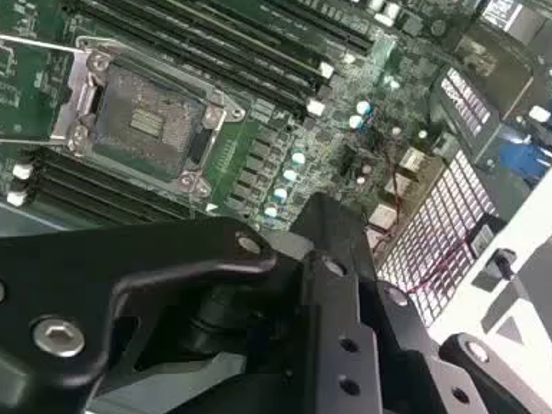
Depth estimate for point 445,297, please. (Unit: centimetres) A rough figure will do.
Approximately 23 cm.
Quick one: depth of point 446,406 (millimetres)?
It's about 87 mm away.
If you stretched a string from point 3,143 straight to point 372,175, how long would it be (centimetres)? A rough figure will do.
Roughly 23 cm in a straight line.
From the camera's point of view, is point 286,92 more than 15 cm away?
yes
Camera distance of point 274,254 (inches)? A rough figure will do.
Depth: 5 in.
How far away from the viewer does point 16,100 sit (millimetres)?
It's 352 mm away.
